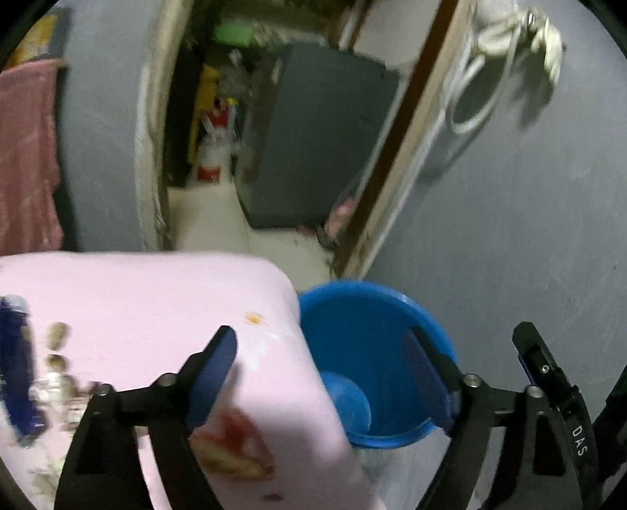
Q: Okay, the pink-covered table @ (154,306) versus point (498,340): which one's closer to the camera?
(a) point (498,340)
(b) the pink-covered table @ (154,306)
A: (b) the pink-covered table @ (154,306)
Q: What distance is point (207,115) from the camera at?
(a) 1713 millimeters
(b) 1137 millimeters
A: (b) 1137 millimeters
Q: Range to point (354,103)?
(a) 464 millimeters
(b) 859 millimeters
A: (b) 859 millimeters
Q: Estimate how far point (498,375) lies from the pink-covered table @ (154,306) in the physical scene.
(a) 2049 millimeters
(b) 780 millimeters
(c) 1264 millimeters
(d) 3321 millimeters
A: (b) 780 millimeters
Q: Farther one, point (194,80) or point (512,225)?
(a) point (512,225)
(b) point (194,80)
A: (b) point (194,80)
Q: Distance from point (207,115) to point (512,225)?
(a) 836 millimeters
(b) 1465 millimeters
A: (b) 1465 millimeters
